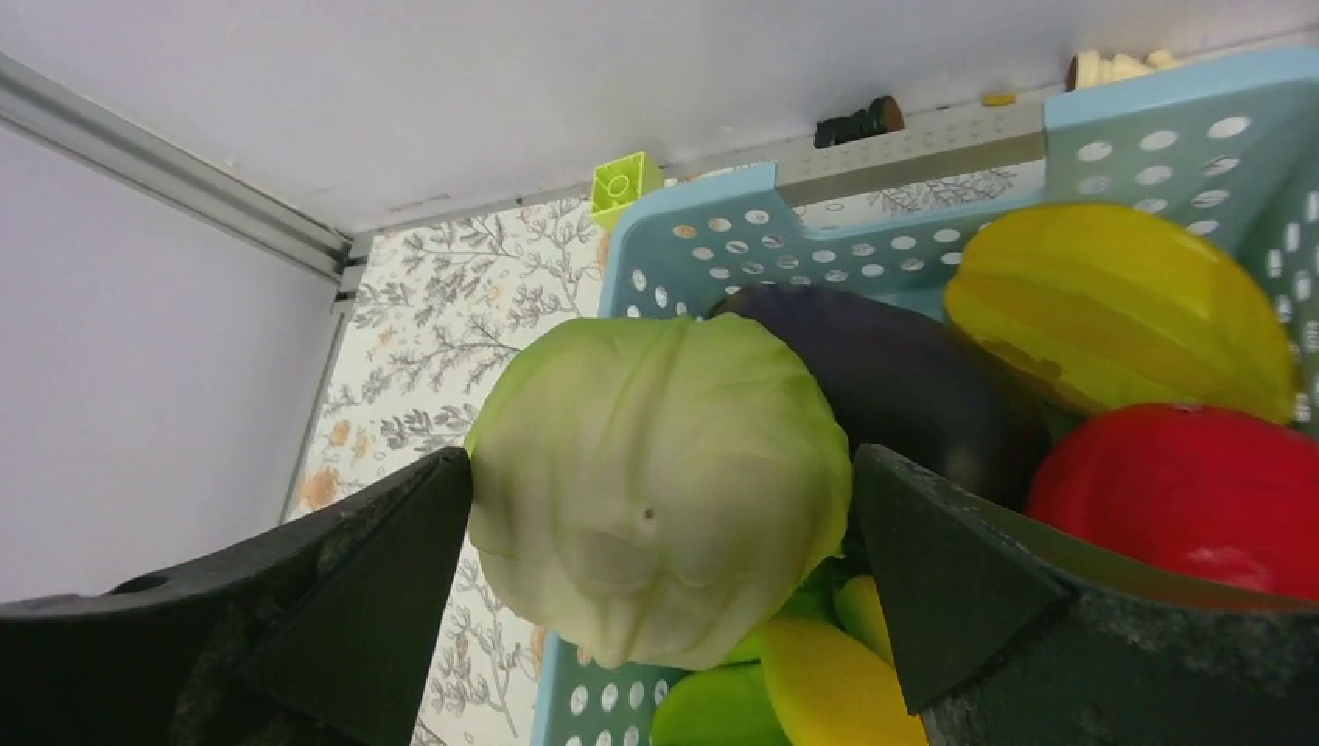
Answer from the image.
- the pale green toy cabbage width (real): 77 millimeters
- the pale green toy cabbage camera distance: 129 millimeters
